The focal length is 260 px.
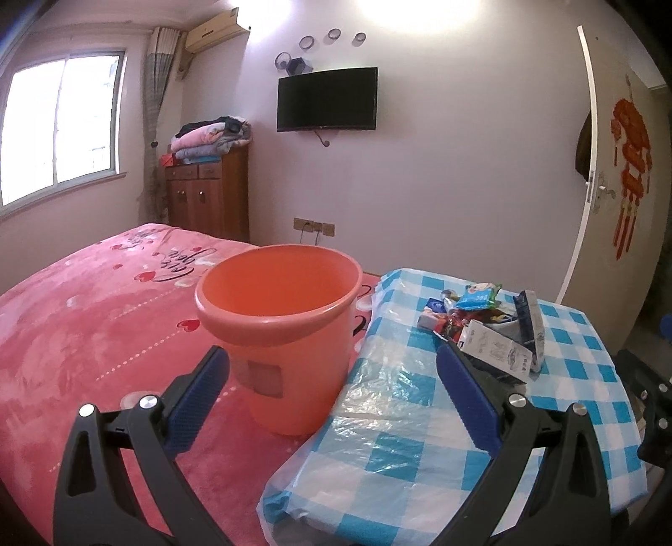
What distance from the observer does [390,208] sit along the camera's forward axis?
5.286ft

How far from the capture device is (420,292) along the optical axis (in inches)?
22.18

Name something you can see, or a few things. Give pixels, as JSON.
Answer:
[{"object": "blown-out white-framed window", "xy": [59, 126]}, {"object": "pink bed", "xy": [84, 328]}]

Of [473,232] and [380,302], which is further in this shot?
[473,232]

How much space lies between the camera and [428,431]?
260 millimetres

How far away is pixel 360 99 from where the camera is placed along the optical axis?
1307 millimetres

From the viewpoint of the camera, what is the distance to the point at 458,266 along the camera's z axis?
1.550m

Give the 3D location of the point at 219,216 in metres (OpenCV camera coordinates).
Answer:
(-0.908, -0.463, 1.899)

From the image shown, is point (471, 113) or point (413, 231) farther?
point (413, 231)

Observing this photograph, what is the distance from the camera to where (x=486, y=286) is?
41.2cm

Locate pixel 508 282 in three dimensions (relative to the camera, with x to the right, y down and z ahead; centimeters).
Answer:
(116.6, 5.5, 141.6)

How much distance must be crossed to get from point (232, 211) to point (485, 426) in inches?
85.13

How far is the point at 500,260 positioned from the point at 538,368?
132.3 centimetres

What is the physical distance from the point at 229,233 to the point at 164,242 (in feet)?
3.168

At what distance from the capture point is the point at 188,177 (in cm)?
189.9

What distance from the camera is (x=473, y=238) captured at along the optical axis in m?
1.433

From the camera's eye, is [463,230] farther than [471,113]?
Yes

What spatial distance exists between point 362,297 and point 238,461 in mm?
539
